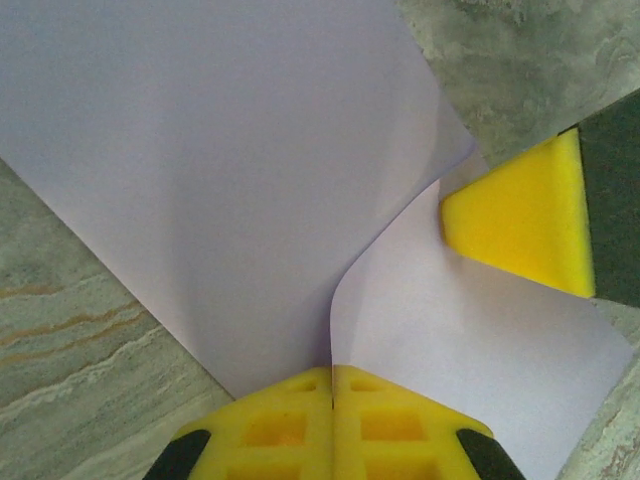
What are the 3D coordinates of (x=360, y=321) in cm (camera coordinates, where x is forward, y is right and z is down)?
(10.0, 1.0, 2.1)

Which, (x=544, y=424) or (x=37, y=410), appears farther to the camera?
(x=544, y=424)

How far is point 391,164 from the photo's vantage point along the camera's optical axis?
0.106 m

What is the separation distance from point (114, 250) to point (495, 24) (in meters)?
0.132

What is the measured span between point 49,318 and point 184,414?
3.2 cm

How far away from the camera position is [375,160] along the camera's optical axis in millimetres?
104

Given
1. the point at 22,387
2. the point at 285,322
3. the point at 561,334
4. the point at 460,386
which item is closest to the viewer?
the point at 22,387

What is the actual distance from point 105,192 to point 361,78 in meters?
0.067

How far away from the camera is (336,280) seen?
3.84 inches

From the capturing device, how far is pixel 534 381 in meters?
0.132

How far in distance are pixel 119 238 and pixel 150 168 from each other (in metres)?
0.015

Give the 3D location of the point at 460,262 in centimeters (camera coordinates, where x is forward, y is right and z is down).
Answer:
(11.7, 4.2, 0.7)

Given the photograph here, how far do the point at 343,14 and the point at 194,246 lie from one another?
0.070 m

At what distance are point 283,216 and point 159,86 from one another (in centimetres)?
3.7

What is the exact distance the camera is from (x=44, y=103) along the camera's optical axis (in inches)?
2.80

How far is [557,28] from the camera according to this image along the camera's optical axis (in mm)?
143

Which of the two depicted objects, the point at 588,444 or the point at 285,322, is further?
the point at 588,444

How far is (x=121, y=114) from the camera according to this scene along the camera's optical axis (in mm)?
77

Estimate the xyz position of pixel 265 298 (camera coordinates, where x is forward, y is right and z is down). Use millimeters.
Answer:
(89, -12, 13)

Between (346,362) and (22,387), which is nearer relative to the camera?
(22,387)

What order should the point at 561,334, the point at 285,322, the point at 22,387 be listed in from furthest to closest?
1. the point at 561,334
2. the point at 285,322
3. the point at 22,387

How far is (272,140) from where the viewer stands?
0.091m

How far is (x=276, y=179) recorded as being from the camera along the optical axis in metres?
0.091
